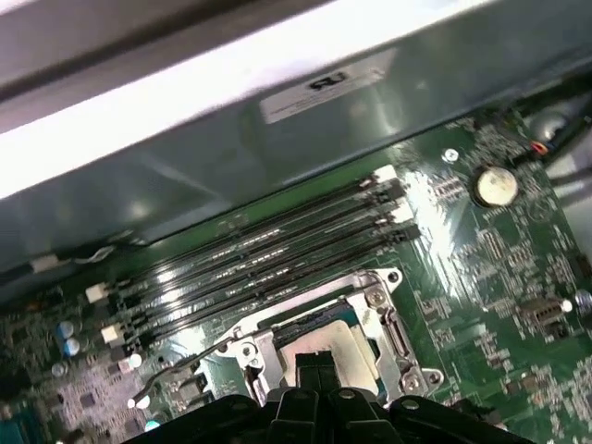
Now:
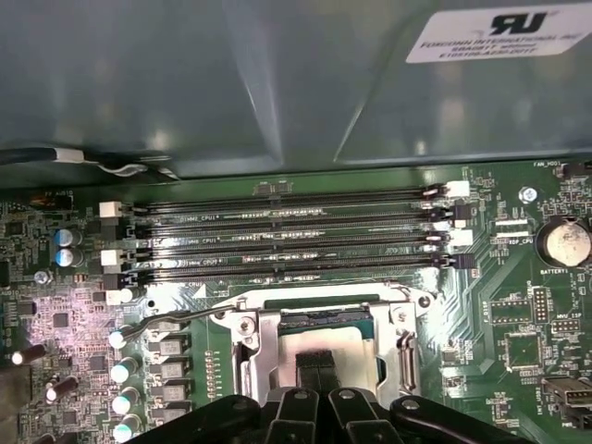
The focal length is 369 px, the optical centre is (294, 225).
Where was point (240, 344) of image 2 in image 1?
[248, 367]
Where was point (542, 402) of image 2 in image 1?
[522, 328]
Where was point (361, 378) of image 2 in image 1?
[358, 362]
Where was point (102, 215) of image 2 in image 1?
[90, 300]
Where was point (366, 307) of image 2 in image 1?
[344, 299]
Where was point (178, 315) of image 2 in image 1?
[186, 361]
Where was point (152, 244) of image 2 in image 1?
[144, 308]
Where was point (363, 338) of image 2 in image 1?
[350, 326]
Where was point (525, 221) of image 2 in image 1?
[456, 178]
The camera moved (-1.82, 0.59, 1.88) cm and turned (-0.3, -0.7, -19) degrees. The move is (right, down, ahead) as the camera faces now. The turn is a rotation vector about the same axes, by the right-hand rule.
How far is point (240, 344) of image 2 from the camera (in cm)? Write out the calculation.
In image 1: (248, 367)
Lens distortion: small
With the camera's turn undone = (248, 367) rotated by (0.3, 0.7, 19) degrees = (209, 343)
Disparity in x = 209 − 240 = -31 px
Pixels from centre = 209 − 294 = -85 px
Depth = (focal length × move right − pixels from centre × move ahead) ÷ disparity = (369 × (-1.82) − (-85) × 1.88) ÷ (-31) = (-671.58 − (-159.8)) ÷ (-31) = -511.78 ÷ (-31) = 16.5 cm
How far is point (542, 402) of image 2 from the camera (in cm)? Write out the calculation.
In image 1: (522, 328)
Lens distortion: small
With the camera's turn undone = (522, 328) rotated by (0.3, 0.7, 19) degrees = (482, 396)
Disparity in x = 482 − 542 = -60 px
Pixels from centre = 482 − 294 = 188 px
Depth = (focal length × move right − pixels from centre × move ahead) ÷ disparity = (369 × (-1.82) − 188 × 1.88) ÷ (-60) = (-671.58 − 353.44) ÷ (-60) = -1025.02 ÷ (-60) = 17.1 cm
